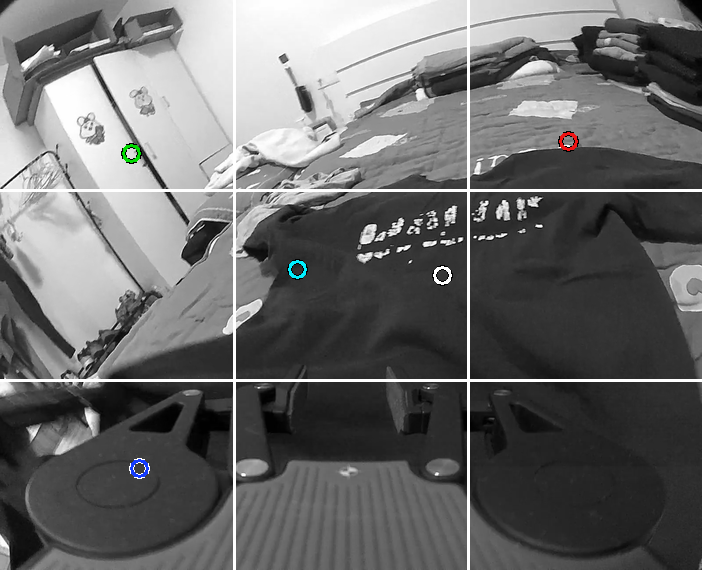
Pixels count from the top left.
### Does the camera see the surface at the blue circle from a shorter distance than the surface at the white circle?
Yep

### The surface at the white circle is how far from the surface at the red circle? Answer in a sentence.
distance from the surface at the red circle to the surface at the white circle is roughly 45.0 cm

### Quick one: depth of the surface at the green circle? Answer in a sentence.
The camera sees the surface at the green circle at a depth of 163.6 cm.

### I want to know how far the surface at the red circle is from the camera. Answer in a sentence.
The surface at the red circle has a depth from the camera of 46.8 cm.

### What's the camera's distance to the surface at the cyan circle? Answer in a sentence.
Seen from the camera, the surface at the cyan circle lies at a depth of 43.3 cm.

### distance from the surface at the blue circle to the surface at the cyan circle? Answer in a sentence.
The segment joining the surface at the blue circle and the surface at the cyan circle has a length of 39.1 cm.

